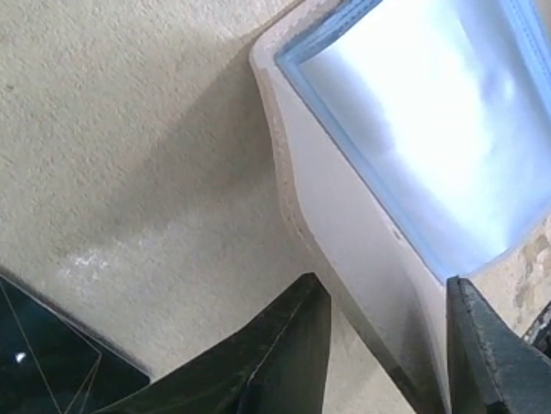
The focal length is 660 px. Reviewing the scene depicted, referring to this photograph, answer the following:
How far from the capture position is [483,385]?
0.082 metres

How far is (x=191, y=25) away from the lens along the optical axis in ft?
0.519

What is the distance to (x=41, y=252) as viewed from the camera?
16.7 cm

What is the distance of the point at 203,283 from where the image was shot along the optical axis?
0.606 feet

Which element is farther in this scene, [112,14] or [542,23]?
[542,23]

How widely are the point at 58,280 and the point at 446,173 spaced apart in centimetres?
10.5

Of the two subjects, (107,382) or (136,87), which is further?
(107,382)

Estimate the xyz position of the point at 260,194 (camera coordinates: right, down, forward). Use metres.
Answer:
(-0.003, -0.003, 0.181)

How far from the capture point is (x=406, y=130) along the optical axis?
7.08 inches

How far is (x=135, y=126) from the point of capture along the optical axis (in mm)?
163

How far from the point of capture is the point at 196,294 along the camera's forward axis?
185mm

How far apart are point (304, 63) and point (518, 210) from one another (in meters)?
0.088

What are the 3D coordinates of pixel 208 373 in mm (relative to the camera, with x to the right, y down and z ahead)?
(-8, 22, 94)

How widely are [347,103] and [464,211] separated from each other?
5.4cm

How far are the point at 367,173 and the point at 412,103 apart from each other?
2.3 cm

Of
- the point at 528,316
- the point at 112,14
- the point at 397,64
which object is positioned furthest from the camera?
the point at 528,316

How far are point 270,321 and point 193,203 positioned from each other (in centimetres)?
6.7

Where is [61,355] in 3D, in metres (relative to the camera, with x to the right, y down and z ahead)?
(-0.051, 0.036, 0.177)

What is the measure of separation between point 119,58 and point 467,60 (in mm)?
91

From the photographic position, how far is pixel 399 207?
18.7cm

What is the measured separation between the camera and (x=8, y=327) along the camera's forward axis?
0.170 m

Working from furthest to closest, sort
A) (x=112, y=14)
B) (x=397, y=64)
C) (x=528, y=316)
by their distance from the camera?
(x=528, y=316), (x=397, y=64), (x=112, y=14)
